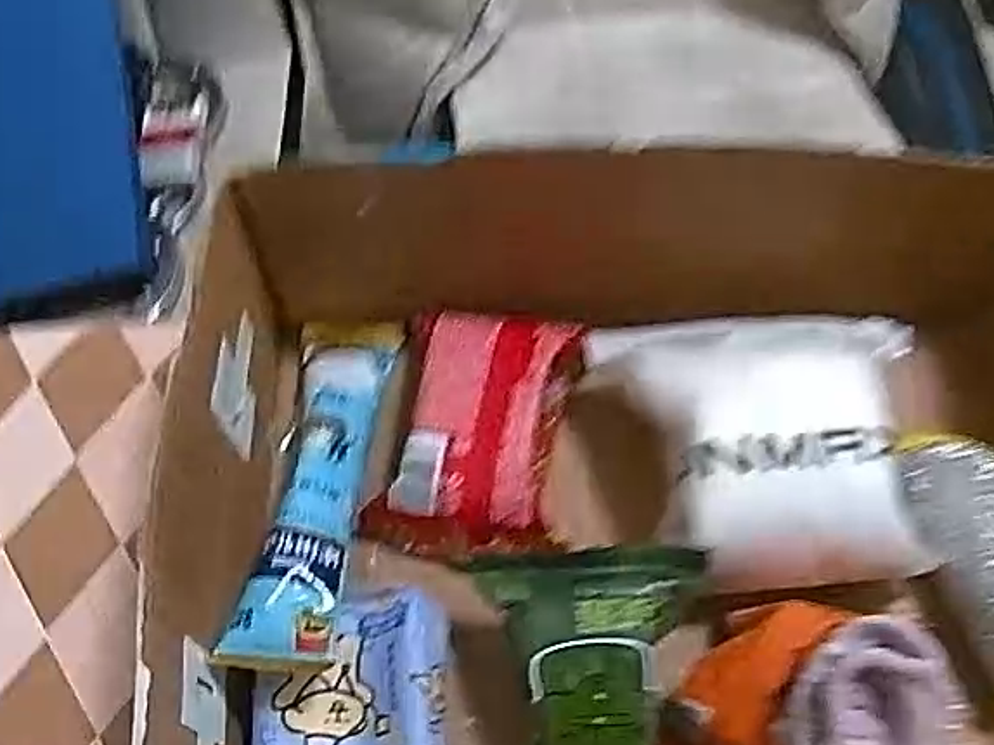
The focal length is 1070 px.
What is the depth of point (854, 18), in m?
0.90
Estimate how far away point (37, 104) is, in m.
0.80
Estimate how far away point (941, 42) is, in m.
1.33
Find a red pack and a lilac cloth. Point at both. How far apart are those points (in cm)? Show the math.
Red pack: pixel (490, 392), depth ≈ 40.8 cm
Lilac cloth: pixel (875, 704), depth ≈ 30.8 cm
Difference in the image plane ≈ 15.7 cm
Depth difference = 40.8 − 30.8 = 10.0 cm
Distance = √(difference in the image plane² + depth difference²) = √(15.7² + 10.0²) = 18.6 cm
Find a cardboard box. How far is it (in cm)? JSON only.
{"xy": [970, 250], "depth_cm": 40.0}
